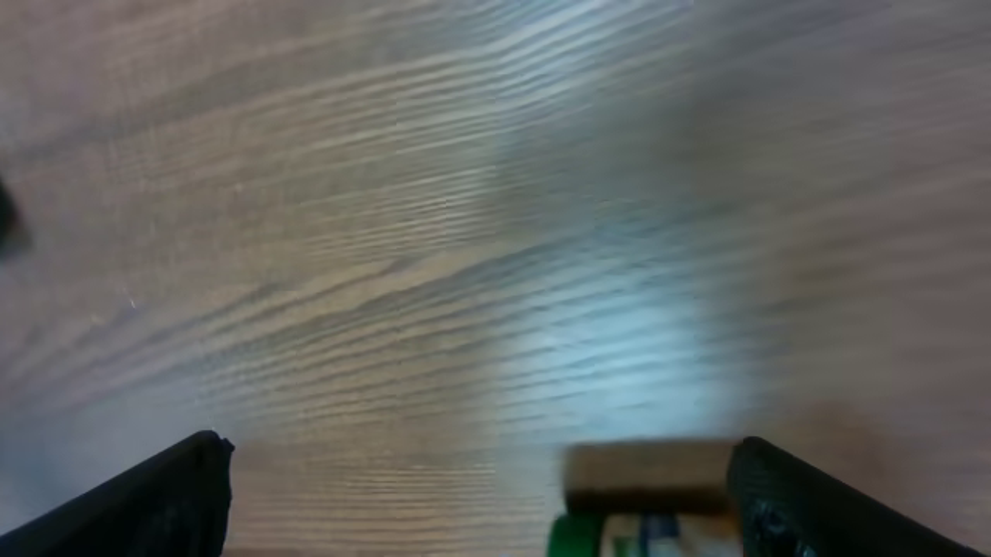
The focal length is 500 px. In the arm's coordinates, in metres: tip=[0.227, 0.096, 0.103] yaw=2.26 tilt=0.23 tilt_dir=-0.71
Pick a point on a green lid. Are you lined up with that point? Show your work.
Green lid: pixel (576, 531)
Spot straight below the gripper: (558, 236)
Error right in the image: about 0.021 m
Error up in the image: about -0.141 m
Image right, in the arm's axes = (cos(yaw), sin(yaw)) = (cos(2.26), sin(2.26)) = (-0.636, 0.772)
Image up, in the arm's axes = (-sin(yaw), cos(yaw)) = (-0.772, -0.636)
Move = error right * image right + error up * image up = 0.021 * (-0.636, 0.772) + (-0.141) * (-0.772, -0.636) = (0.095, 0.106) m
New position = tip + move = (0.227, 0.096) + (0.095, 0.106) = (0.322, 0.202) m
Distance to move = sqrt(0.095^2 + 0.106^2) = 0.142 m
Lined up (within 0.02 m)? 0.142 >= 0.02, so no
